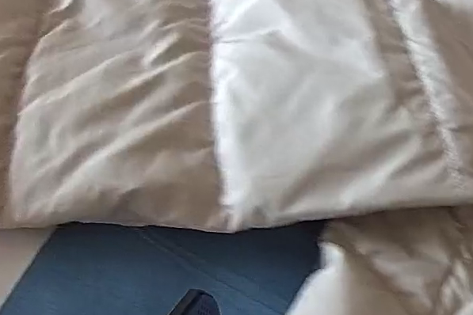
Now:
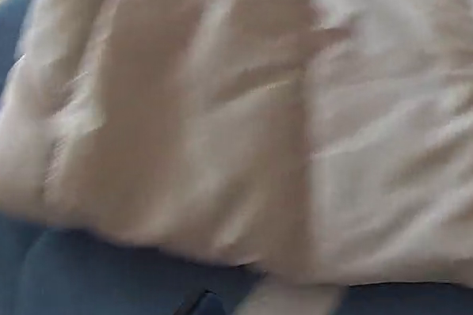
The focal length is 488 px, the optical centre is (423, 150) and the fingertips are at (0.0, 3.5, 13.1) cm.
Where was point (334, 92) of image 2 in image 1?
[50, 59]
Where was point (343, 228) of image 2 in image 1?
[31, 170]
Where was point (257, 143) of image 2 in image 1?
out of view
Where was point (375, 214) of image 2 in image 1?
[57, 154]
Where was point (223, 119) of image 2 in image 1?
out of view
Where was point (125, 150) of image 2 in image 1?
out of view
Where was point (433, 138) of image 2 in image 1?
[127, 84]
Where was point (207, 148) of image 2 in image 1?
out of view
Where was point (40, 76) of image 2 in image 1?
out of view
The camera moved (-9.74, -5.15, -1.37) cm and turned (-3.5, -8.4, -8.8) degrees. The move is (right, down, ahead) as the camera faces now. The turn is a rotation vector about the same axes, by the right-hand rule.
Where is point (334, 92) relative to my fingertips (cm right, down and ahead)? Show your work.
Match in image 1: (50, 59)
Lens distortion: too large to triangulate
Depth ≈ 20.1 cm
Right of the camera = (x - centre x) · depth / focal length = (334 - 423) · 20.1 / 488 = -3.7 cm
Down from the camera = (y - centre y) · depth / focal length = (92 - 150) · 20.1 / 488 = -2.4 cm
From the fingertips = (right, down, depth) - fingertips = (-3.7, -2.4, 20.1) - (0.0, 3.5, 13.1) = (-3.7, -5.9, 7.0) cm
Between the fingers? no
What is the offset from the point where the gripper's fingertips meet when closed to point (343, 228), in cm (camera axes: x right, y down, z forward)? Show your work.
Match in image 1: (31, 170)
Lens distortion: too large to triangulate
Depth ≈ 17.5 cm
Right of the camera = (x - centre x) · depth / focal length = (343 - 423) · 17.5 / 488 = -2.9 cm
Down from the camera = (y - centre y) · depth / focal length = (228 - 150) · 17.5 / 488 = 2.8 cm
From the fingertips = (right, down, depth) - fingertips = (-2.9, 2.8, 17.5) - (0.0, 3.5, 13.1) = (-2.9, -0.7, 4.4) cm
Between the fingers? no
